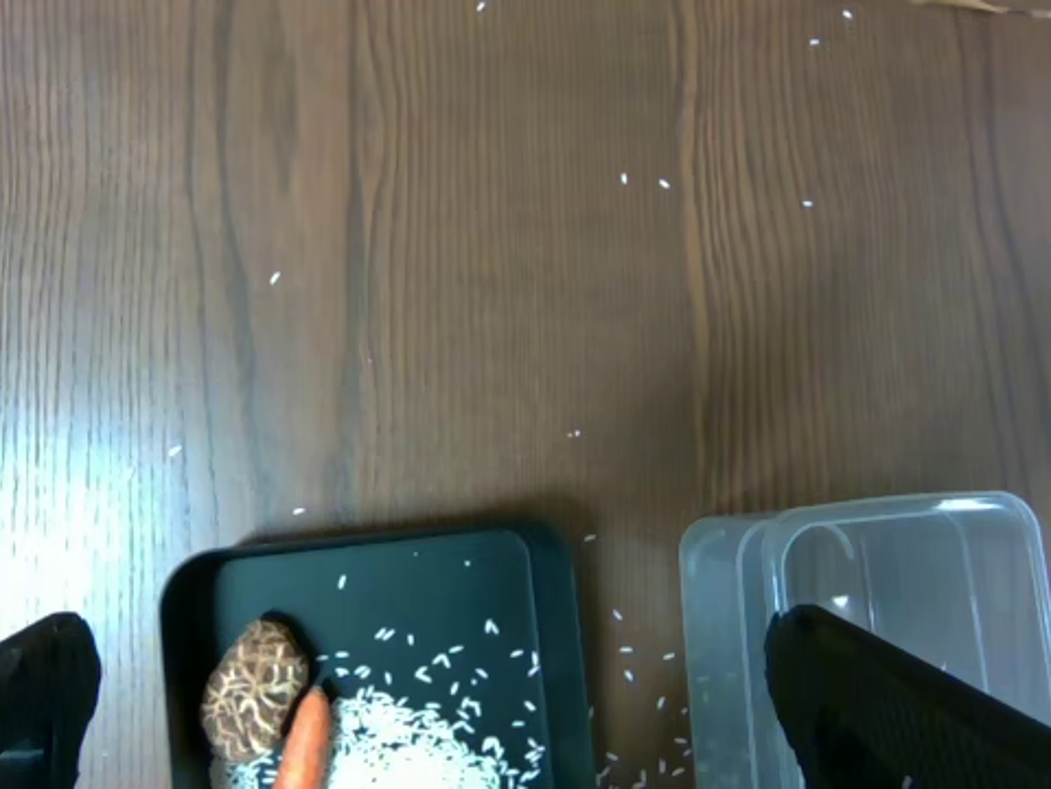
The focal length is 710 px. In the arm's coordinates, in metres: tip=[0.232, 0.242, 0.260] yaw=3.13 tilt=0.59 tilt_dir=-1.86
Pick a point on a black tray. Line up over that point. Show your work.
Black tray: at (436, 581)
Going straight down, the gripper lands at: (334, 519)
Error right in the picture ≈ 0.051 m
Error up in the picture ≈ -0.031 m
Picture right, in the arm's axes = (cos(yaw), sin(yaw)) = (cos(3.13), sin(3.13)) = (-1.000, 0.012)
Picture up, in the arm's axes = (-sin(yaw), cos(yaw)) = (-0.012, -1.000)
Move = error right × picture right + error up × picture up = 0.051 × (-1.000, 0.012) + (-0.031) × (-0.012, -1.000) = (-0.051, 0.032) m
Goal = tip + move = (0.232, 0.242) + (-0.051, 0.032) = (0.181, 0.274) m
Distance to move = √((-0.051)² + 0.032²) = 0.060 m
Lined up before moving (within 0.02 m)? 0.060 ≥ 0.02, so no
